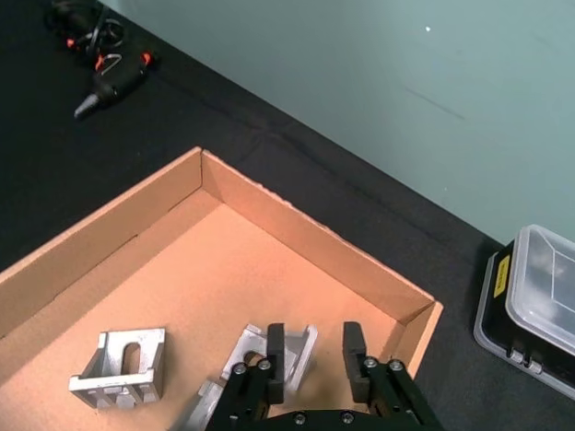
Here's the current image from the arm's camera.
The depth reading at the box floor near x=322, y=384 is 216 mm.
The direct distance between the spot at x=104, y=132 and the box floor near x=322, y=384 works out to 269 mm.
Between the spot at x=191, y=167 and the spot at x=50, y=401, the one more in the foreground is the spot at x=50, y=401.
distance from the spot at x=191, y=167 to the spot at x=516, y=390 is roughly 271 mm
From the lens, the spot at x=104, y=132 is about 314 mm away.
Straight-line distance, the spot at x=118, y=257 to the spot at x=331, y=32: 511 mm.
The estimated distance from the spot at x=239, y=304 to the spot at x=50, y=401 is 111 mm.
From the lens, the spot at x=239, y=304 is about 237 mm away.
